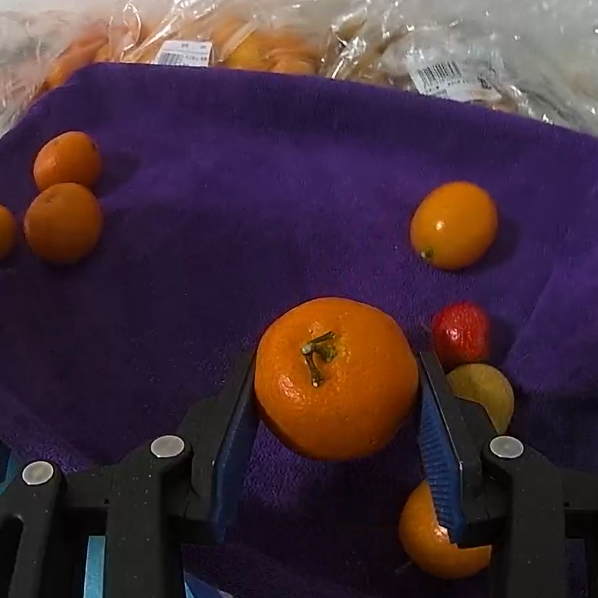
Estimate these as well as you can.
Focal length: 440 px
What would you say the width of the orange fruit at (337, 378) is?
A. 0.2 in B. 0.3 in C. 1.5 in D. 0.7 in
C
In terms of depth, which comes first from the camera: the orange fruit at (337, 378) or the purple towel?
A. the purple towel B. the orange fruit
B
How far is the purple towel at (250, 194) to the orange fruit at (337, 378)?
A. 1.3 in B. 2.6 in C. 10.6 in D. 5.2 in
D
